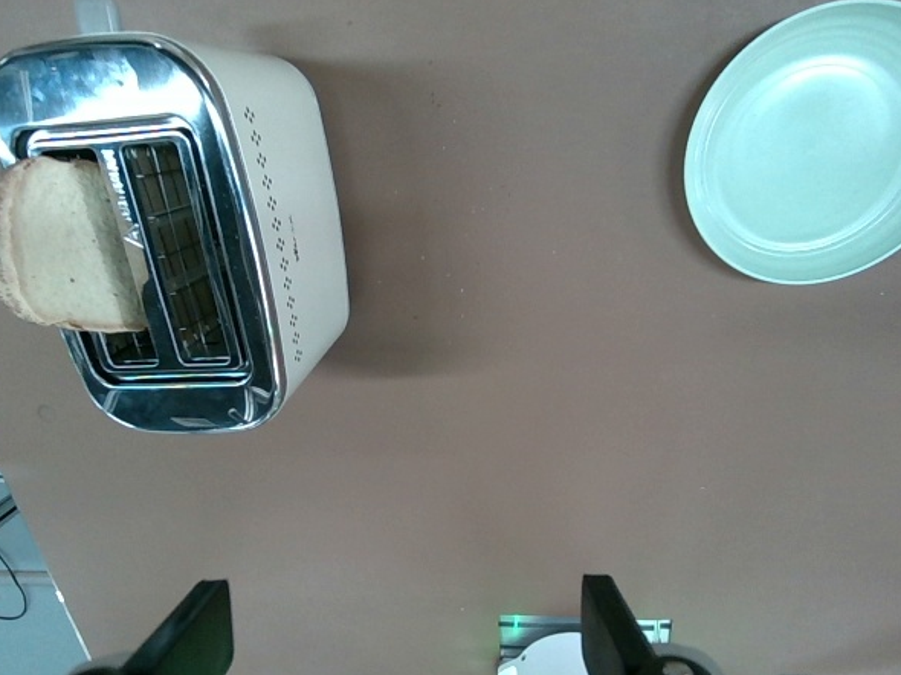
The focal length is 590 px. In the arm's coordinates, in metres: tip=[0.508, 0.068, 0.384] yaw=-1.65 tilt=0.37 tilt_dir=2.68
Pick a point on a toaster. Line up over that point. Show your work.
Toaster: at (206, 142)
Going straight down, the gripper lands at: (498, 250)
Offset right in the image ~ -0.156 m
Offset up in the image ~ 0.104 m
Image right, in the arm's axes = (cos(yaw), sin(yaw)) = (cos(-1.65), sin(-1.65)) = (-0.079, -0.997)
Image up, in the arm's axes = (-sin(yaw), cos(yaw)) = (0.997, -0.079)
Move = offset right * image right + offset up * image up = -0.156 * (-0.079, -0.997) + 0.104 * (0.997, -0.079) = (0.116, 0.147) m
New position = tip + move = (0.508, 0.068) + (0.116, 0.147) = (0.624, 0.215) m
Distance to move = sqrt(0.116**2 + 0.147**2) = 0.187 m
Lined up before moving (within 0.02 m)? 0.187 >= 0.02, so no
